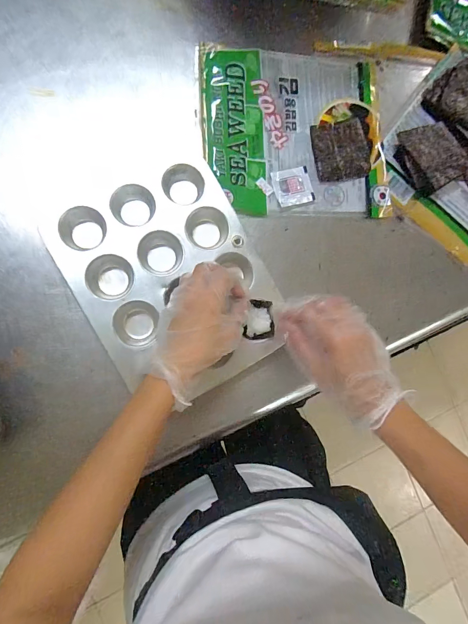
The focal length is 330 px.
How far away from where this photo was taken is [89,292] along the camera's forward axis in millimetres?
334

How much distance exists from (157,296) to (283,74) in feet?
1.005

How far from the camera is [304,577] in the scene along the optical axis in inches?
9.28

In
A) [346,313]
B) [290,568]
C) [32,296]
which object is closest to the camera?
[290,568]

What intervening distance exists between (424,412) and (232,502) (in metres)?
1.312

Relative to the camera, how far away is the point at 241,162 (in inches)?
15.35

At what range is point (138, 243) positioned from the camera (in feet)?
1.144

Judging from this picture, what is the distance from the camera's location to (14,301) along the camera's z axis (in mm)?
346

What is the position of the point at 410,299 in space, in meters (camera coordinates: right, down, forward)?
(0.226, -0.016, 0.427)

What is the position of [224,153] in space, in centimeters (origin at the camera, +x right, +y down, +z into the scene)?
(-1.1, -18.5, 38.6)

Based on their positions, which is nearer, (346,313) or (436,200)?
(346,313)

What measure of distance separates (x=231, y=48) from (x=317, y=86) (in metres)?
0.111

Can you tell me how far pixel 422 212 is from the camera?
43.0 cm

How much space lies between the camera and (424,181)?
406 mm

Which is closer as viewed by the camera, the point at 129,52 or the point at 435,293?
the point at 129,52

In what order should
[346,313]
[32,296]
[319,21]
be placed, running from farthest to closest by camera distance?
[319,21]
[32,296]
[346,313]

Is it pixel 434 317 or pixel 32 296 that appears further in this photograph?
pixel 434 317

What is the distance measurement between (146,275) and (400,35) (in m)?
0.448

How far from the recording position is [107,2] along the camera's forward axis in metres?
0.368

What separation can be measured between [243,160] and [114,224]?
0.167 metres

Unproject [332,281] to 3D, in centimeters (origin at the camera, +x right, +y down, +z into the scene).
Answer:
(12.2, -3.8, 40.9)

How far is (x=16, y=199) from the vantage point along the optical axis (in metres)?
0.351

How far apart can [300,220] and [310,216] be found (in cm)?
1.5
